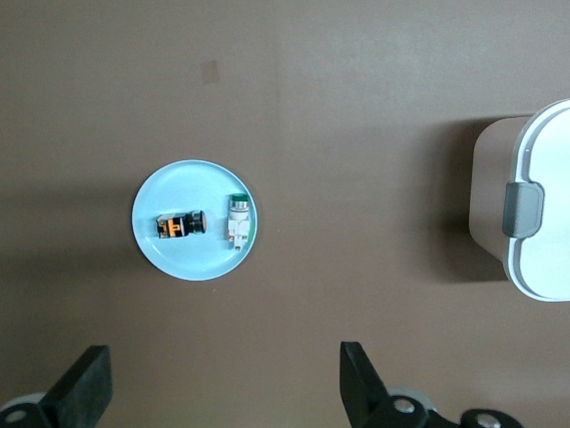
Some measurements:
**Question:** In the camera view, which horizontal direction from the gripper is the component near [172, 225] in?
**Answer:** left

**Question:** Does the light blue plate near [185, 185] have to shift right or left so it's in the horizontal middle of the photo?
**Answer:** right

